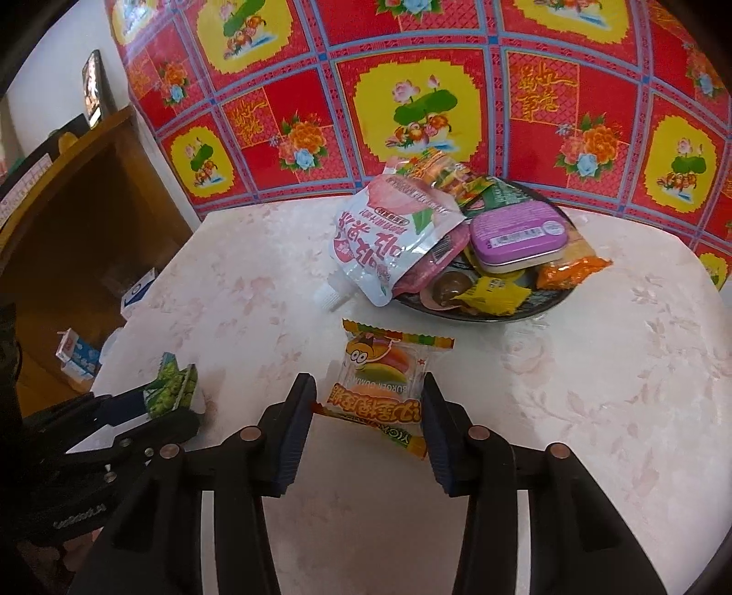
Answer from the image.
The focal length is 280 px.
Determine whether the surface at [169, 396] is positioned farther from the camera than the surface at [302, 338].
no
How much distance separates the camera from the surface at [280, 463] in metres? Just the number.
0.068
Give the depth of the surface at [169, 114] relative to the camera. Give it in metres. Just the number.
0.238
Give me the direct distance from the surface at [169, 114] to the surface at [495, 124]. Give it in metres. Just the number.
0.391
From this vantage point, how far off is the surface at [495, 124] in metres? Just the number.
0.190
